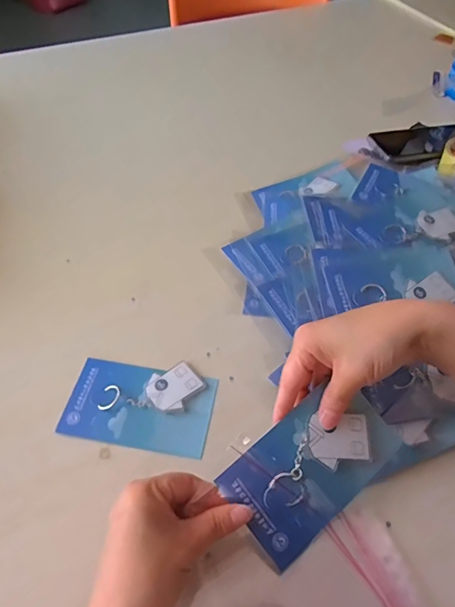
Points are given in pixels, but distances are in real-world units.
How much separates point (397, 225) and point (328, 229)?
0.07 m

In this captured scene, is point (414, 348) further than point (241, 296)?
No

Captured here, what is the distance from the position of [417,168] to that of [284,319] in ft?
1.10

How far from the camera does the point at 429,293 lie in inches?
16.45

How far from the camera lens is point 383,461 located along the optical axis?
13.63 inches

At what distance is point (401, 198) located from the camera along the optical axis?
51.7cm

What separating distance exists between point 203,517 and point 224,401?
0.13 m

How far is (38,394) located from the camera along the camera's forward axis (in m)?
0.42

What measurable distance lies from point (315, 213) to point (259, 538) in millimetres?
346

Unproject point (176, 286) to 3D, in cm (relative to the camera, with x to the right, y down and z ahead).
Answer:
(-5.9, -1.9, 49.7)

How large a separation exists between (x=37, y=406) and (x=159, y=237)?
0.24 metres

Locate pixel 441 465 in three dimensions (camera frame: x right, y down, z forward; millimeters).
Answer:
(183, 138, 370)

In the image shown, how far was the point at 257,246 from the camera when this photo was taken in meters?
0.49

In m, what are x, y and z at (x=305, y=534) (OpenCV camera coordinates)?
(0.058, 0.170, 0.320)

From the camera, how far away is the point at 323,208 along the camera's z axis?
51.1 cm

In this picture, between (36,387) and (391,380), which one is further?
(36,387)

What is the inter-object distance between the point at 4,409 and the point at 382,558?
353 mm

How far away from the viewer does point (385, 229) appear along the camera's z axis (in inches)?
18.72

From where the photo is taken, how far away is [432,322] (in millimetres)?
297

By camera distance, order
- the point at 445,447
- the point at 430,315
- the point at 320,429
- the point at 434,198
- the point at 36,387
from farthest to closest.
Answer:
1. the point at 434,198
2. the point at 36,387
3. the point at 445,447
4. the point at 320,429
5. the point at 430,315

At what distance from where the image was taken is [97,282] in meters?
0.51

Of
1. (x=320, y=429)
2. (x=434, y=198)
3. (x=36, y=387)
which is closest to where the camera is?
(x=320, y=429)

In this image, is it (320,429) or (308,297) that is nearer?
(320,429)
